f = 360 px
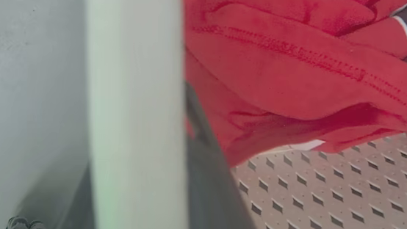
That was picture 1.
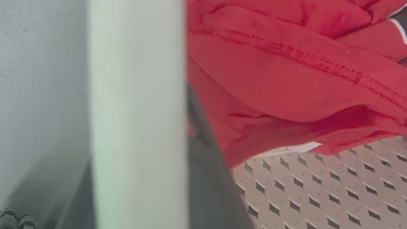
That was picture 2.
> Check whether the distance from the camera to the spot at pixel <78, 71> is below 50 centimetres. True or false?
true
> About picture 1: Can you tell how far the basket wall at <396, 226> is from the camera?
roughly 21.0 centimetres
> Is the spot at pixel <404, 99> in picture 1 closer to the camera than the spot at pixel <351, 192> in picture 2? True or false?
true
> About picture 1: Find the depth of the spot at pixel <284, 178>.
roughly 23.8 centimetres
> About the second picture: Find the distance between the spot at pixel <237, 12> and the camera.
roughly 19.5 centimetres
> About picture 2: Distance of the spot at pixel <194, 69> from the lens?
roughly 20.9 centimetres
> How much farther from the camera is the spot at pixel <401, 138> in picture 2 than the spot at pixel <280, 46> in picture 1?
7.6 centimetres
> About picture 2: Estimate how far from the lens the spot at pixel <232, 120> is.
roughly 22.7 centimetres
